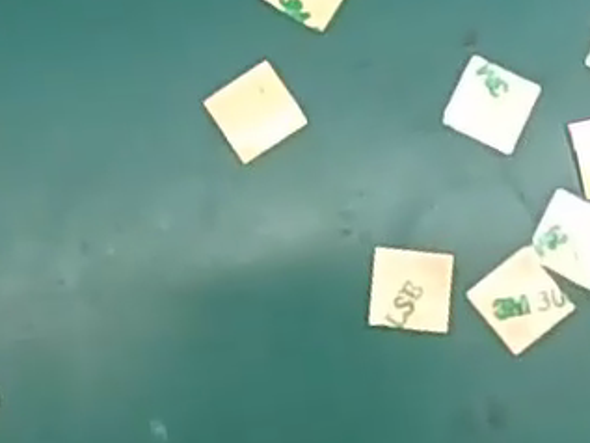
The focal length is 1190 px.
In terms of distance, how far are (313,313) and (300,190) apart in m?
0.024

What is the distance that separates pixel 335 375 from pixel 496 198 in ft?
0.155

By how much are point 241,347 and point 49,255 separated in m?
0.042

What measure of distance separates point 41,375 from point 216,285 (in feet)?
0.125

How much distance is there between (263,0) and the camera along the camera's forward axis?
0.240 meters

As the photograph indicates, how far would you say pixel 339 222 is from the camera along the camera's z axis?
0.237 meters

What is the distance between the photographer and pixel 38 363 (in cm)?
23.1

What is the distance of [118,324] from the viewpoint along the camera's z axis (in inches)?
9.14

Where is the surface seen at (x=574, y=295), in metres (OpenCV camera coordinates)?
(0.054, 0.014, 0.238)

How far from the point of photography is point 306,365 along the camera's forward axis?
233 mm

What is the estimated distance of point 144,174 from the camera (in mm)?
236

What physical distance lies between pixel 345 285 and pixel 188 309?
1.22 inches

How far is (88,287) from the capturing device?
0.762ft

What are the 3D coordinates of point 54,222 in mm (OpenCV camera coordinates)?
(-47, 0, 233)

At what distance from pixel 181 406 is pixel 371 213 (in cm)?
5.3

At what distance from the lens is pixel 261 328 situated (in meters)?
0.234

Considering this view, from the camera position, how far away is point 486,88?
0.789 feet

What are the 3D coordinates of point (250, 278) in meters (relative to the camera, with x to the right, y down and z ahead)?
(-0.009, 0.011, 0.235)
